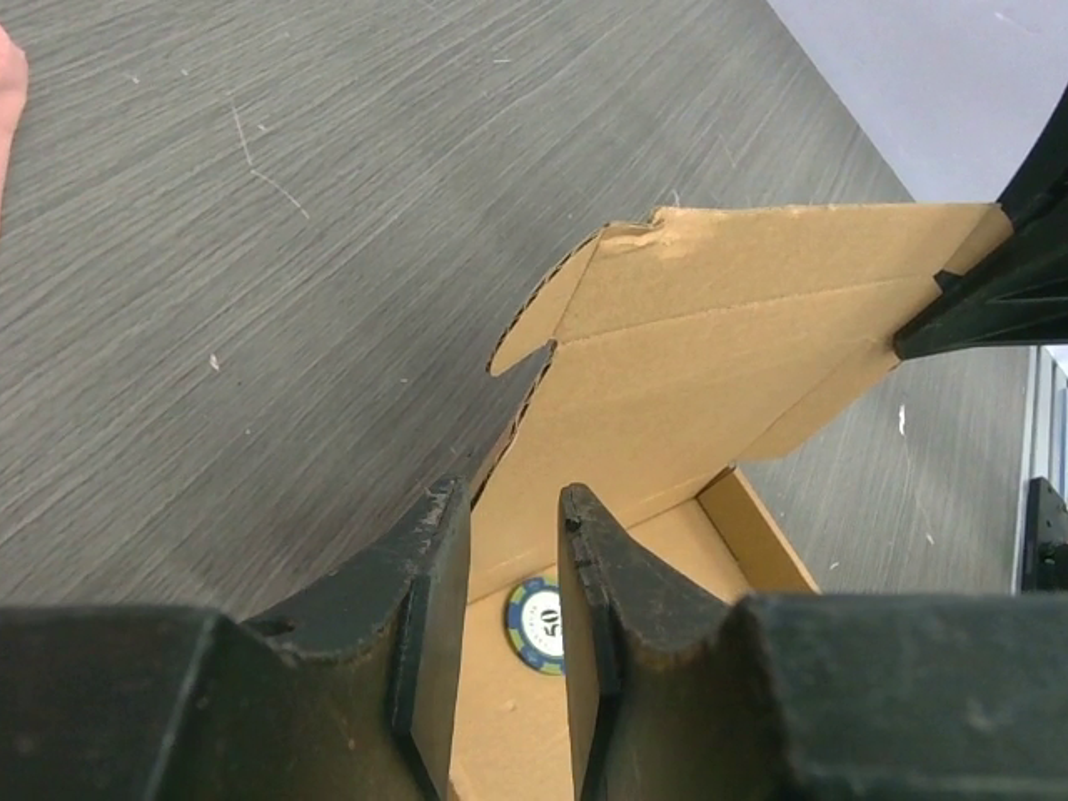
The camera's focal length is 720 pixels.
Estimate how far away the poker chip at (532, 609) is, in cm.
28.5
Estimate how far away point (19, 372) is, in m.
0.225
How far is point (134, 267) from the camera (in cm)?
25.6
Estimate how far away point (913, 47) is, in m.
0.644
